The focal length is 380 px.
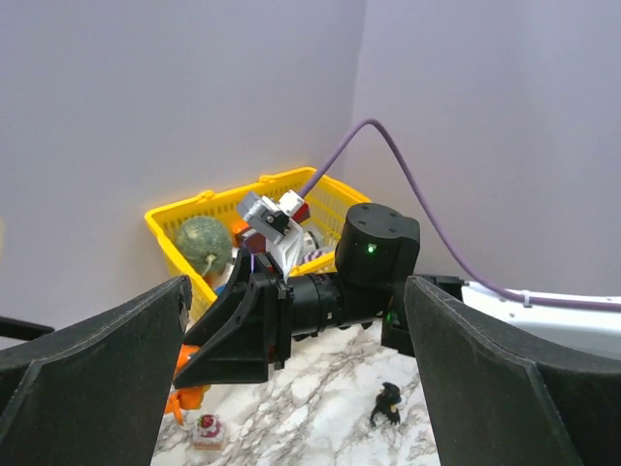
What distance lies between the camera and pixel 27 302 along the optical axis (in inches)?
27.92

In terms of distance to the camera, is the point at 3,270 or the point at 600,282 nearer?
the point at 3,270

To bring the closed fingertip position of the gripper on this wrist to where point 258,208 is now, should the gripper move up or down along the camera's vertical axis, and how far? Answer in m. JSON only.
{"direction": "up", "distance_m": 0.043}

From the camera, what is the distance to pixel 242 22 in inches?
28.05

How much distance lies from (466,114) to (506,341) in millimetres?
810

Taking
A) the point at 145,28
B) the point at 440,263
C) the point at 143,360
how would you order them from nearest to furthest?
1. the point at 143,360
2. the point at 145,28
3. the point at 440,263

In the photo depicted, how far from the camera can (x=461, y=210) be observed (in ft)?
2.859

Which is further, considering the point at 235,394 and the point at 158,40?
the point at 235,394

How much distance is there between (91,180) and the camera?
2.222 ft

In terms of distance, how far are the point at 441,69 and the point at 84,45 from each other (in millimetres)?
661

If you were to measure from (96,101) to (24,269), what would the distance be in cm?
33.0

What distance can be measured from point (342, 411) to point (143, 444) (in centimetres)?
67.4

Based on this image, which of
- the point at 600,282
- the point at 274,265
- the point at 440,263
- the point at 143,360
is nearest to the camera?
the point at 143,360

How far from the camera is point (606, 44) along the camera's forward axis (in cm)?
58.5

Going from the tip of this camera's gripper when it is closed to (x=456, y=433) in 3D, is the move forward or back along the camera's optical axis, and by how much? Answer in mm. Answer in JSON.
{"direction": "back", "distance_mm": 52}

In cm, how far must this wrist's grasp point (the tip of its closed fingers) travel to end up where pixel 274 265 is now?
19.7

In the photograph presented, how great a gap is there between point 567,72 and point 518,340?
735 mm

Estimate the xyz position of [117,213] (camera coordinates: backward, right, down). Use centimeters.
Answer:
(-74.0, -38.2, -4.8)

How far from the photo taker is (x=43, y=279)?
0.707 metres

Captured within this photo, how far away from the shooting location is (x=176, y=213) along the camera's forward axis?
804 mm

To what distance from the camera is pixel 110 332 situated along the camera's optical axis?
92mm

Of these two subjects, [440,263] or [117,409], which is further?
[440,263]

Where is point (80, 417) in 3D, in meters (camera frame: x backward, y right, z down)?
(-0.080, -0.050, 0.039)

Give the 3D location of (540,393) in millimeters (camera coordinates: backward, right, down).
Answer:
(-60, 37, 25)

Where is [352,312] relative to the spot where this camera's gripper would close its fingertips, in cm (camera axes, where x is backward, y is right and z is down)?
(-21.8, 4.5, 5.3)

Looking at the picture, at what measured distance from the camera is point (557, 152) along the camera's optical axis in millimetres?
685

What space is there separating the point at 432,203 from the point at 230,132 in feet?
1.645
